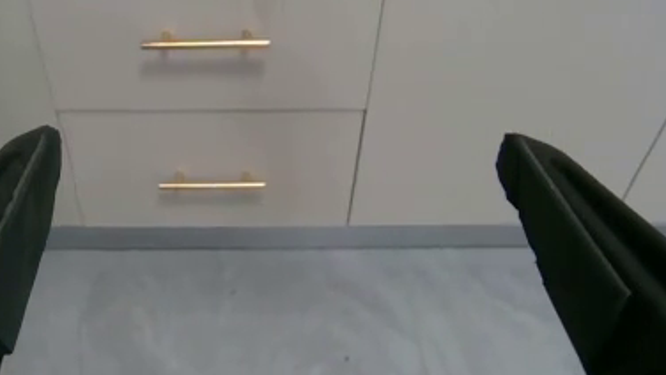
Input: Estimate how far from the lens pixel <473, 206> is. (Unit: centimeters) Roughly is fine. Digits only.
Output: 88
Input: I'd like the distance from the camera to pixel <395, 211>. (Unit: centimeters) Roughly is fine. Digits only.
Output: 87
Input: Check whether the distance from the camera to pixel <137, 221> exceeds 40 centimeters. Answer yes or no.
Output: Yes
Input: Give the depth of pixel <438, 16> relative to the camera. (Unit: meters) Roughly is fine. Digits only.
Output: 0.68
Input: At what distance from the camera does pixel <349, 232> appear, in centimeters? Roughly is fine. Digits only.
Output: 96
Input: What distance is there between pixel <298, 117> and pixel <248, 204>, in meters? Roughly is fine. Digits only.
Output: 0.16
